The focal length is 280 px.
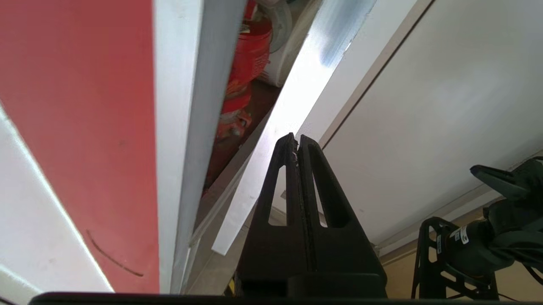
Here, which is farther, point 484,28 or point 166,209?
point 484,28

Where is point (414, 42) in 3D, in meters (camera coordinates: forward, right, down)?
(0.690, 0.357, -0.279)

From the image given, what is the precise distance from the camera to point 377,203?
112.7cm

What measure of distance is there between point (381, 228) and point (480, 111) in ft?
2.170

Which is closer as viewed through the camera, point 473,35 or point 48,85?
point 48,85

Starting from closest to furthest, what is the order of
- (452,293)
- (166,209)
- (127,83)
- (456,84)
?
(127,83) < (166,209) < (452,293) < (456,84)

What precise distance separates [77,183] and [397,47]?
0.736 metres

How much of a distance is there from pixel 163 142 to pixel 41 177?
0.864 ft

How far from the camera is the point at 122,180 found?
26.7cm

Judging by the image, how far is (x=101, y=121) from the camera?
0.690ft

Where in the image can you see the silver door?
(293, 110)

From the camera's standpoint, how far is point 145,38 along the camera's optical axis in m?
0.142

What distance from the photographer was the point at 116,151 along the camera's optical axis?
23.2cm

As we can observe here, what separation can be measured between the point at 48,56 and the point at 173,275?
0.379 metres

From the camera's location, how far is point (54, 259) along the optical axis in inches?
18.09

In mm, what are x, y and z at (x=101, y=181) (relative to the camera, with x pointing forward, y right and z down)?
(288, -179, 29)

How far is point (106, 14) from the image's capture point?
14.1 centimetres

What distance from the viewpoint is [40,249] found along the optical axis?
41.7 centimetres
